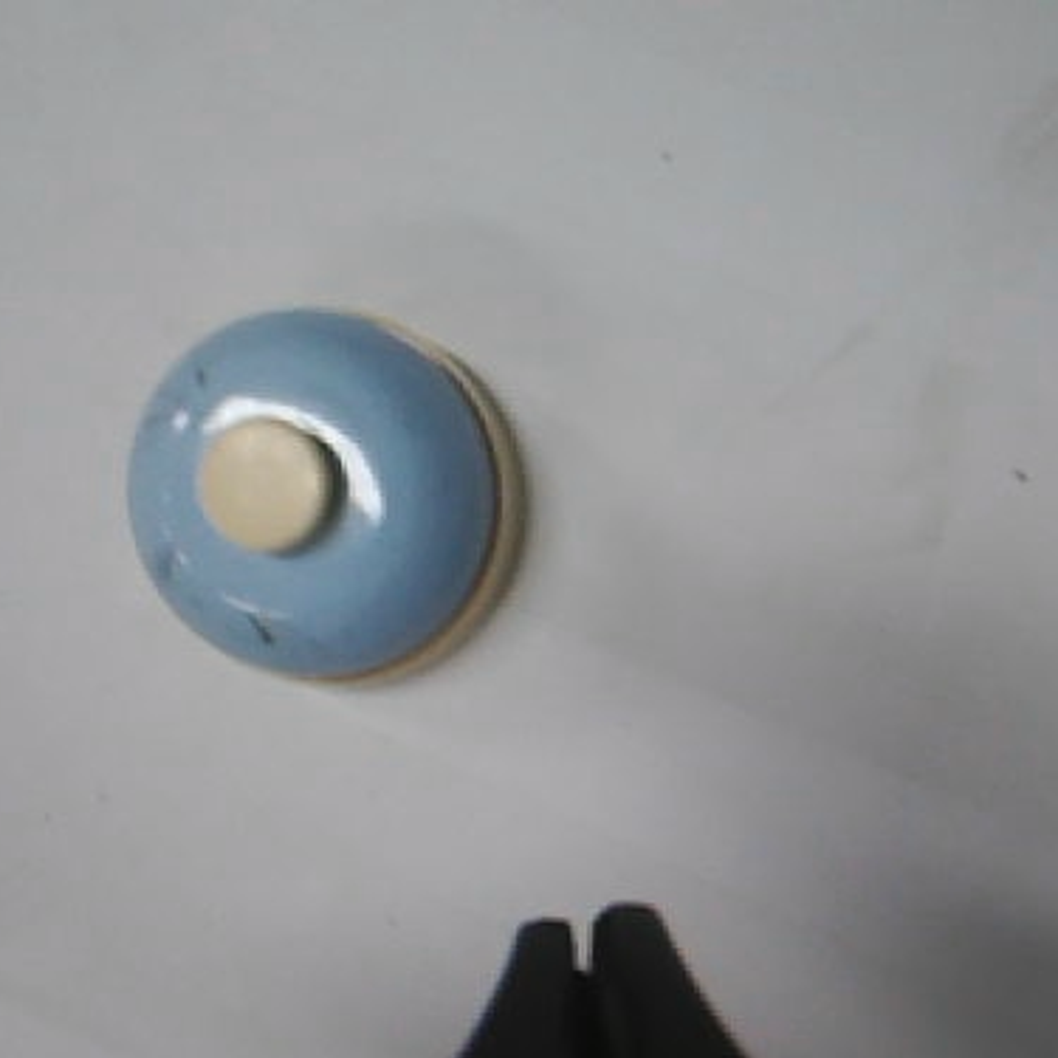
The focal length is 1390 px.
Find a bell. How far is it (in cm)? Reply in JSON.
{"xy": [311, 495], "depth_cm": 20.4}
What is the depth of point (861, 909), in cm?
24.0
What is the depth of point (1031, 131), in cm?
23.6
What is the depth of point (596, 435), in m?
0.243
